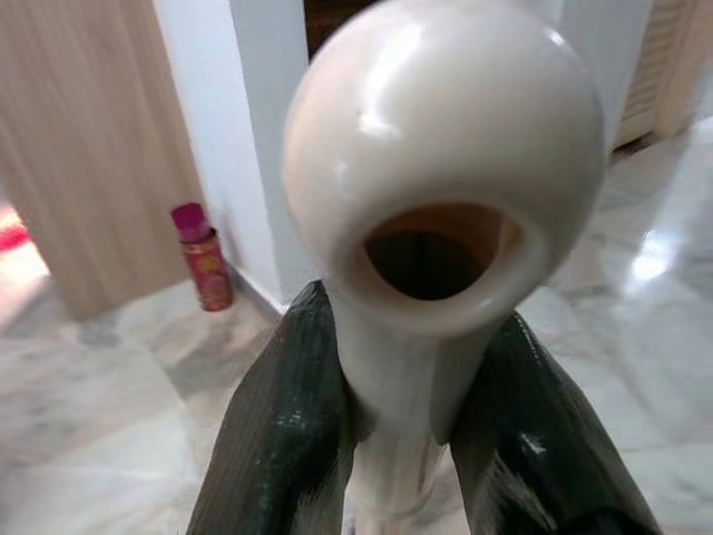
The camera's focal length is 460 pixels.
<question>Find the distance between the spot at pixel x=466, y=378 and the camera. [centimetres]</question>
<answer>About 6.4 cm.</answer>
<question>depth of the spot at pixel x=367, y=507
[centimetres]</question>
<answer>The depth is 10.2 cm.</answer>
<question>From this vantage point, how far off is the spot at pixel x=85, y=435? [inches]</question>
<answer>It's roughly 37.8 in from the lens.</answer>
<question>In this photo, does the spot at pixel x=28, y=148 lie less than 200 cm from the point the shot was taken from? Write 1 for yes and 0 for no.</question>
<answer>1</answer>
